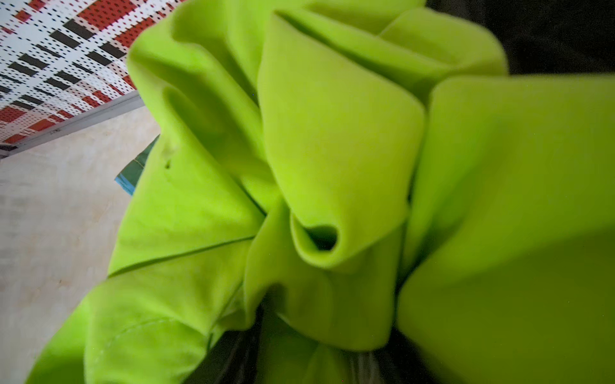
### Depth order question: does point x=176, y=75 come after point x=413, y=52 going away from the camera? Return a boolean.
true

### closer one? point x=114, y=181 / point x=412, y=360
point x=412, y=360

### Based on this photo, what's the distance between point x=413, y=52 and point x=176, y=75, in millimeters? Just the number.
84

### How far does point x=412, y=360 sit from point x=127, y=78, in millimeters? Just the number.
465

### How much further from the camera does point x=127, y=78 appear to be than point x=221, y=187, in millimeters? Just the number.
260

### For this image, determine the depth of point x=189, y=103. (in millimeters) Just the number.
78

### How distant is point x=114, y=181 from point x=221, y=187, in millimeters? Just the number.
313

